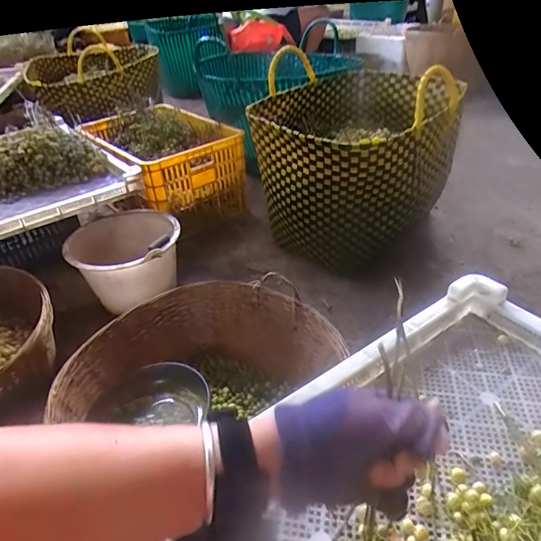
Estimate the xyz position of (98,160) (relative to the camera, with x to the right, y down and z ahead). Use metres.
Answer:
(-0.530, -0.337, 1.282)

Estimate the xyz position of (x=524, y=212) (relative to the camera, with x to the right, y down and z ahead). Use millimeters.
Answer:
(910, -208, 1495)

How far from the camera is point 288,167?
44.48 inches

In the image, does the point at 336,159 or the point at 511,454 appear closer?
the point at 511,454

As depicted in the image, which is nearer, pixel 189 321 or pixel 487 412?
pixel 487 412

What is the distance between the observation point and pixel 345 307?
43.72 inches

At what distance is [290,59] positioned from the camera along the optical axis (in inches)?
72.72

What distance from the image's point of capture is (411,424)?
0.947ft

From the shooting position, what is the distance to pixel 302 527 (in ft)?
1.439

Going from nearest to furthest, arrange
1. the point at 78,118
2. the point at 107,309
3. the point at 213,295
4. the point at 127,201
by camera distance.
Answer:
the point at 213,295 < the point at 107,309 < the point at 127,201 < the point at 78,118

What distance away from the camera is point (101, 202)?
115.6cm

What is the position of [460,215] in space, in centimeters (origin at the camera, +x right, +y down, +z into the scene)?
(67.9, -19.6, 148.7)

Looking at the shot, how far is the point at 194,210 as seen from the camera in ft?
4.552

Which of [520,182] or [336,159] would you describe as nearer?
[336,159]

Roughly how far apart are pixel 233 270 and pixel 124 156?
551mm

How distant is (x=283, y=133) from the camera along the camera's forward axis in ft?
3.502

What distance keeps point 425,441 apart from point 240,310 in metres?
0.697

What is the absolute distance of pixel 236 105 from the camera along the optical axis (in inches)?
59.50

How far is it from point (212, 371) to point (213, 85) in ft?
3.601

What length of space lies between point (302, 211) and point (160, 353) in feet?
1.762

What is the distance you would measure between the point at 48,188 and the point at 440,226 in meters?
1.265

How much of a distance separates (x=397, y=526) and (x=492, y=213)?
133.8 cm

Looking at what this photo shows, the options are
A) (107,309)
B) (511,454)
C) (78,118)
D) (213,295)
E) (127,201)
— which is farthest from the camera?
(78,118)
